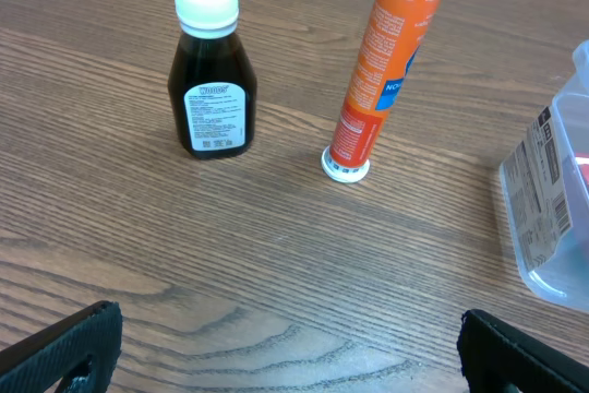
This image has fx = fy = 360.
Were the photo reflected across its horizontal midline, where would the orange tube end up, left or right? right
To tap the orange tube on the edge farthest from the gripper, which edge should the gripper aim for, right or left as seen by the camera? right
